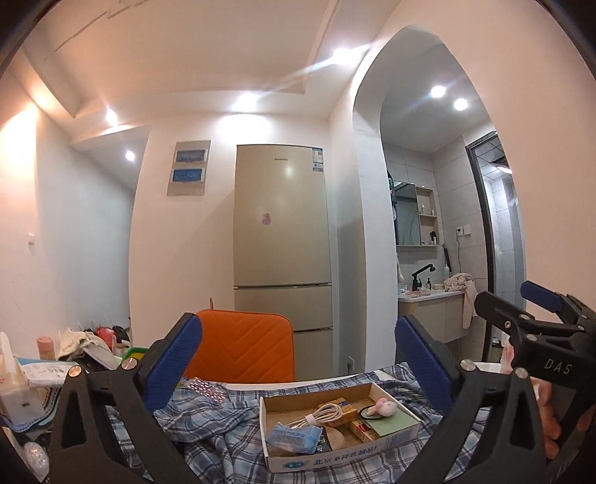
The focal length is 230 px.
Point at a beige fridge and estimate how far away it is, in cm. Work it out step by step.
Pixel: (282, 264)
Edges: (233, 263), (329, 260)
Apparent size = √((329 − 233)² + (263 − 260)²) = 96 px
Physical size ≈ 51.7 cm
Depth = focal length × physical size ÷ apparent size = 230 × 51.7 ÷ 96 = 123.9 cm
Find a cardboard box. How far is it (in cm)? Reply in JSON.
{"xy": [284, 409], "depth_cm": 38.1}
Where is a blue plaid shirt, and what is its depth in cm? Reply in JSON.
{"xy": [220, 436], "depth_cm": 25.9}
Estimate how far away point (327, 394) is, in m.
0.402
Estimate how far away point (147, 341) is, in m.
1.425
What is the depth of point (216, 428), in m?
0.272
